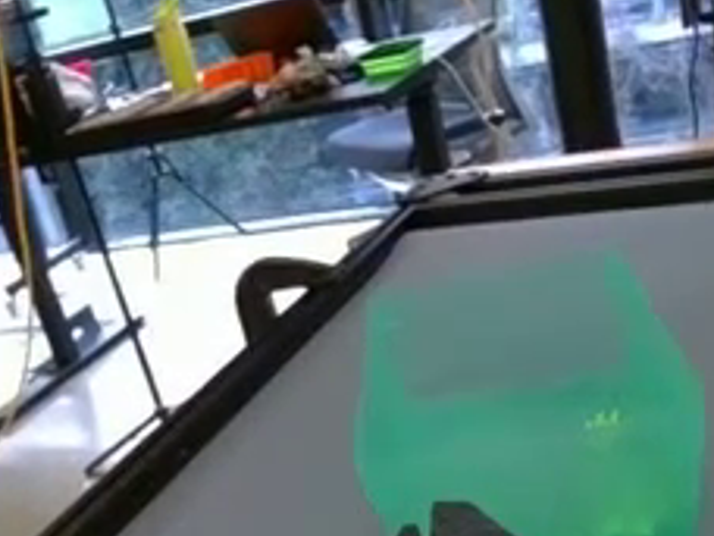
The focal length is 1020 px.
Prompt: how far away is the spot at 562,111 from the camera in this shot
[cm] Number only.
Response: 256.6

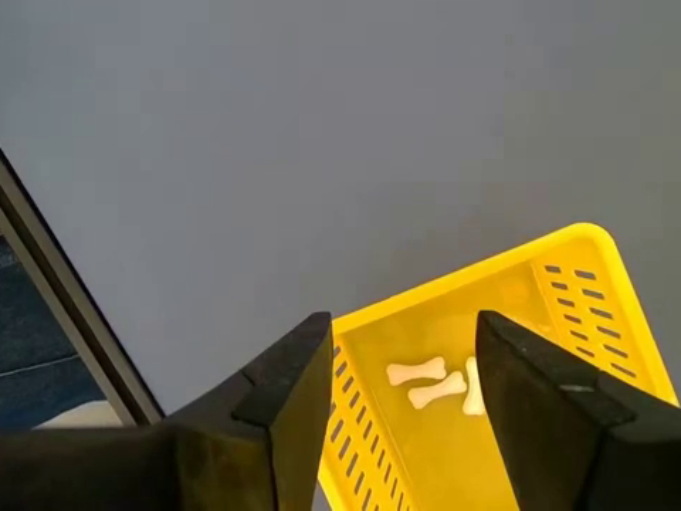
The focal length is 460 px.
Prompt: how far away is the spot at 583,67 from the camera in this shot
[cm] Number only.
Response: 17.6

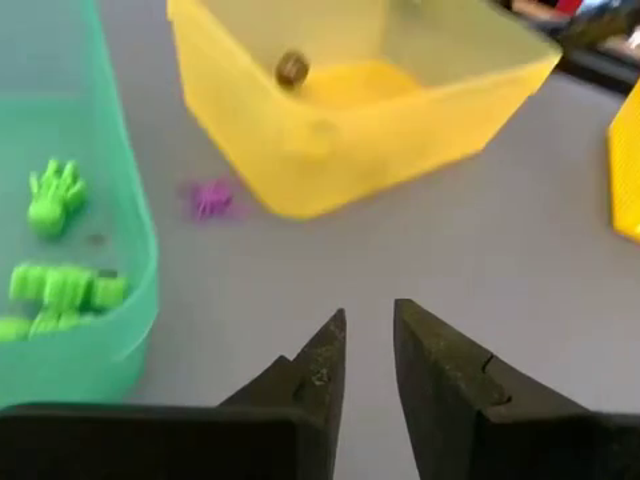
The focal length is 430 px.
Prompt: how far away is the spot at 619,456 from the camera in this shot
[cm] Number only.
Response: 3.5

